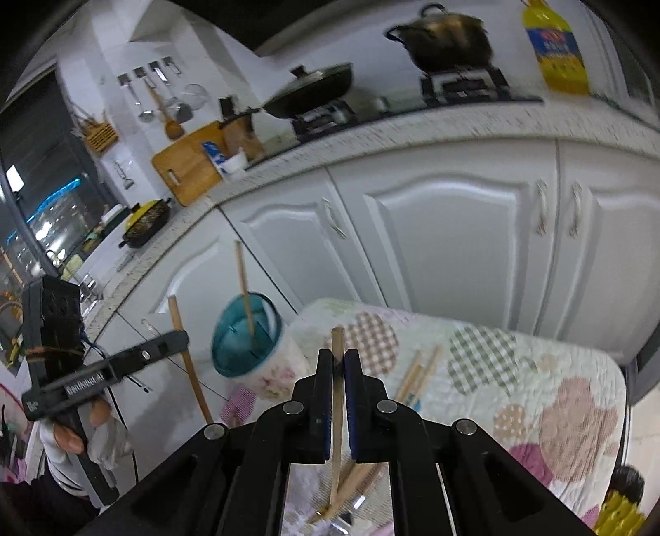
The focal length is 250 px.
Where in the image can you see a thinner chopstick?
(338, 396)

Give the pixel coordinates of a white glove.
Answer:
(109, 445)

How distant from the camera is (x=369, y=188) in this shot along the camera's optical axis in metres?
0.473

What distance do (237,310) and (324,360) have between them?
11.42 inches

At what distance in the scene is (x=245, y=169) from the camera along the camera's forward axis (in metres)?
0.692

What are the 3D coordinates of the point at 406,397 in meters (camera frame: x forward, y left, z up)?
(0.294, -0.093, -0.134)

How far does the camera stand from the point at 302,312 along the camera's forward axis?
503 millimetres

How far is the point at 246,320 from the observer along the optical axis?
376 mm

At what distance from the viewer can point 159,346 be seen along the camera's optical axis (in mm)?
160

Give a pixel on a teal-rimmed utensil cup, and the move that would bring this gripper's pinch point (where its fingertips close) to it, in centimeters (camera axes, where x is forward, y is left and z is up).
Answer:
(247, 338), offset (24.9, 13.4, -3.6)

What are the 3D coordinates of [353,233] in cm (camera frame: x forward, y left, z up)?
(58.9, -5.0, 13.7)

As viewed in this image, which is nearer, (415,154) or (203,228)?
(415,154)

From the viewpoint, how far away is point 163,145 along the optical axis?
761 mm

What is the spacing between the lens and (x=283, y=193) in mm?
584

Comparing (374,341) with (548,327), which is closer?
(374,341)

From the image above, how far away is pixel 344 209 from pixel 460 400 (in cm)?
44.3

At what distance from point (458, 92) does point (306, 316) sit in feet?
2.040

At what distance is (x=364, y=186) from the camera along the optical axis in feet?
1.556

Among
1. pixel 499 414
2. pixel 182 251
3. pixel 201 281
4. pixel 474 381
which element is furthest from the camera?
pixel 201 281
